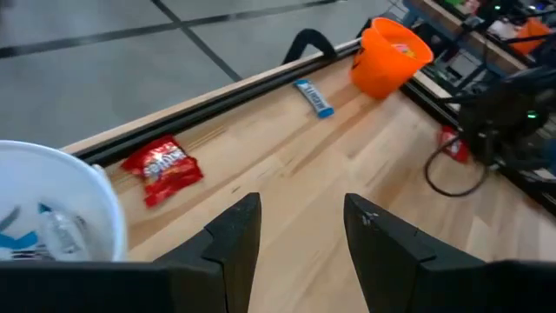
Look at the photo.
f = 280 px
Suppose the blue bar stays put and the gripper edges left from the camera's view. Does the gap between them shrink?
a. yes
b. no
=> b
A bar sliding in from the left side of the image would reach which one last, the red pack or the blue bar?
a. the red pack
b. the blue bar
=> b
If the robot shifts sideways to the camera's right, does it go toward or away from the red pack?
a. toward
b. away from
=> b
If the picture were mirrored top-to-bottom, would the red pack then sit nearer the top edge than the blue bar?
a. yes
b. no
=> a
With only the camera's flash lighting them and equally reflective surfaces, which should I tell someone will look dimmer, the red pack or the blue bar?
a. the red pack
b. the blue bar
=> b
